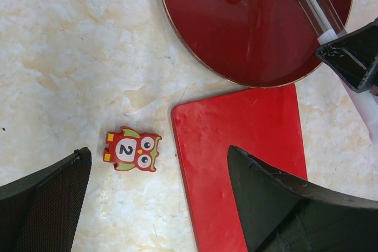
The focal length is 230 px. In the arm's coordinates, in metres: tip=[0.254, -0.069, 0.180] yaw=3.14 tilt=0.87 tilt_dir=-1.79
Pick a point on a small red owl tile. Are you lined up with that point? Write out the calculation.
Small red owl tile: at (132, 149)
Spot straight below the gripper: (130, 133)
Offset right in the image ≈ 0.002 m
Offset up in the image ≈ -0.020 m
Image right, in the arm's axes = (cos(yaw), sin(yaw)) = (cos(3.14), sin(3.14)) = (-1.000, 0.002)
Image up, in the arm's axes = (-sin(yaw), cos(yaw)) = (-0.002, -1.000)
Move = offset right × image right + offset up × image up = 0.002 × (-1.000, 0.002) + (-0.020) × (-0.002, -1.000) = (-0.002, 0.020) m
Goal = tip + move = (0.254, -0.069) + (-0.002, 0.020) = (0.252, -0.049) m
Distance to move = √((-0.002)² + 0.020²) = 0.02010 m
Lined up (within 0.02 m)? 0.02010 ≥ 0.02, so no
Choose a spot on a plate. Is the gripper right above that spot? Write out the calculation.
Plate: at (250, 40)
Spot straight below the gripper: (130, 133)
Offset right in the image ≈ 0.175 m
Offset up in the image ≈ 0.131 m
Image right, in the arm's axes = (cos(yaw), sin(yaw)) = (cos(3.14), sin(3.14)) = (-1.000, 0.002)
Image up, in the arm's axes = (-sin(yaw), cos(yaw)) = (-0.002, -1.000)
Move = offset right × image right + offset up × image up = 0.175 × (-1.000, 0.002) + 0.131 × (-0.002, -1.000) = (-0.175, -0.131) m
Goal = tip + move = (0.254, -0.069) + (-0.175, -0.131) = (0.079, -0.200) m
Distance to move = √((-0.175)² + (-0.131)²) = 0.219 m
Lined up (within 0.02 m)? 0.219 ≥ 0.02, so no
